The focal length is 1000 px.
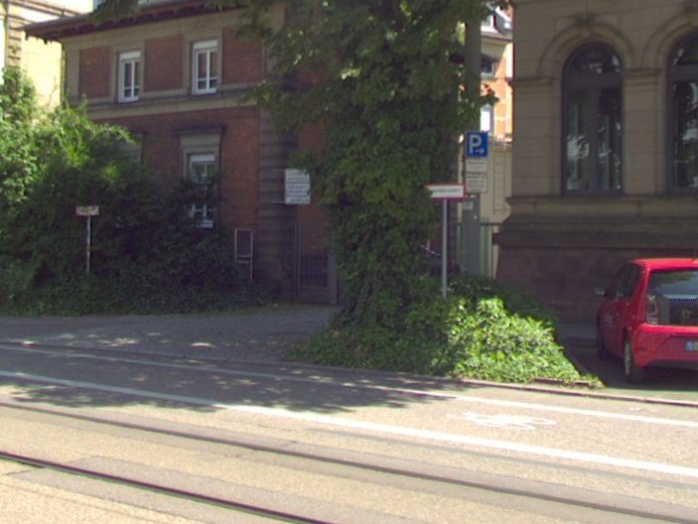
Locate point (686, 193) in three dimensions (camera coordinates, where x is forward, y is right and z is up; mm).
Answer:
(18751, 6004, 1210)

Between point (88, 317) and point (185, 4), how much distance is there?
915 centimetres

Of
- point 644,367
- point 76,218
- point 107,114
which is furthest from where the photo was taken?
point 107,114

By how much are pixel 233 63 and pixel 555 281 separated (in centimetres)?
946

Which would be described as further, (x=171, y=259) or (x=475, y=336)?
(x=171, y=259)

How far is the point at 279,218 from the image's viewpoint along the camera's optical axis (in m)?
23.4

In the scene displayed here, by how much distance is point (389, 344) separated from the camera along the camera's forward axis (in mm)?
13590

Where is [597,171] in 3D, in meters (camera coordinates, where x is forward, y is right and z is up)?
(20.05, 4.76, 1.72)

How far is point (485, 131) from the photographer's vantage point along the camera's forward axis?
54.8ft

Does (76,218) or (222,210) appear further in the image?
(222,210)

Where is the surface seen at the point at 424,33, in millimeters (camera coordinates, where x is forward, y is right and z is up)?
(13521, 1000, 2980)

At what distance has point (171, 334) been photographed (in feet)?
53.6

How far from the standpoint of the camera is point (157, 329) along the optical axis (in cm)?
1713

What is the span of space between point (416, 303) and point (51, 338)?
604 cm

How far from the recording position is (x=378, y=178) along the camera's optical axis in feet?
45.8

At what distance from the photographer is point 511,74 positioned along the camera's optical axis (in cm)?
2046

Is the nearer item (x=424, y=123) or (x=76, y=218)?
(x=424, y=123)

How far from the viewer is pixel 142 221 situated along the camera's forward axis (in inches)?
822

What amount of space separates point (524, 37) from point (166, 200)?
26.7 feet

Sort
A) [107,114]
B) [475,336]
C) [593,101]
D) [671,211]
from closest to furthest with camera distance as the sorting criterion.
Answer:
[475,336] < [671,211] < [593,101] < [107,114]

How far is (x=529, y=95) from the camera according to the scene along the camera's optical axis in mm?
20293

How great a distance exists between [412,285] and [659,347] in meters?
3.47

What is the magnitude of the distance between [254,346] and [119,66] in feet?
45.9
